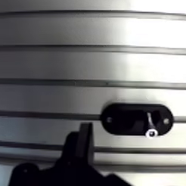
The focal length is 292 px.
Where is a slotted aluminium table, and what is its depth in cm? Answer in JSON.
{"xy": [96, 32], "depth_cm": 40.2}
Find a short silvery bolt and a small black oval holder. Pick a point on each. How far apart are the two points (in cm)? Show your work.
Short silvery bolt: at (151, 125), depth ≈ 37.9 cm
Small black oval holder: at (123, 119), depth ≈ 41.0 cm
Difference in the image plane ≈ 3.6 cm
Depth difference = 41.0 − 37.9 = 3.1 cm
Distance = √(difference in the image plane² + depth difference²) = √(3.6² + 3.1²) = 4.8 cm
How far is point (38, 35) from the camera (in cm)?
40.4
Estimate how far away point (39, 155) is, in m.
0.437
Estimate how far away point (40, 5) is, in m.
0.396
